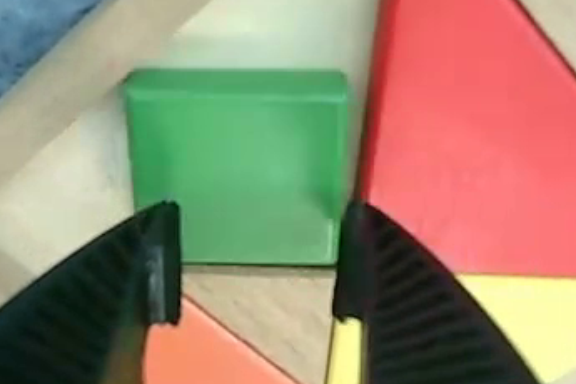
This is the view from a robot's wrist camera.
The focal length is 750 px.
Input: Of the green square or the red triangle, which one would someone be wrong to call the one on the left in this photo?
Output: the red triangle
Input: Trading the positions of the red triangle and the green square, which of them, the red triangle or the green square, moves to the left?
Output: the red triangle
